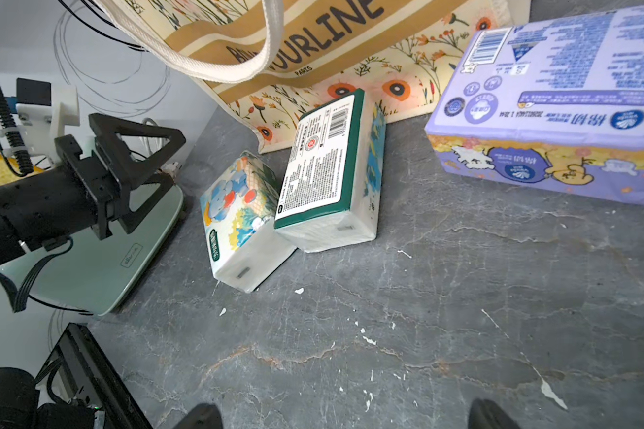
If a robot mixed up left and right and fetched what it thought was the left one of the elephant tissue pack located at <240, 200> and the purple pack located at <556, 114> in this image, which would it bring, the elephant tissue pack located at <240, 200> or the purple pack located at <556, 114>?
the purple pack
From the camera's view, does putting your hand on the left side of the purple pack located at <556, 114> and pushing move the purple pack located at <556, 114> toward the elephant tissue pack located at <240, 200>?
no
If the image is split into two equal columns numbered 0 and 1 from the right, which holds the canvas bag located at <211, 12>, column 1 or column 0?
column 1
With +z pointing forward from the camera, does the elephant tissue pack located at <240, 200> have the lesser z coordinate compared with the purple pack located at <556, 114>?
no
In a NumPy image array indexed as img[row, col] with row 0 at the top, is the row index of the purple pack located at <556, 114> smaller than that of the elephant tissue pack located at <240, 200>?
yes
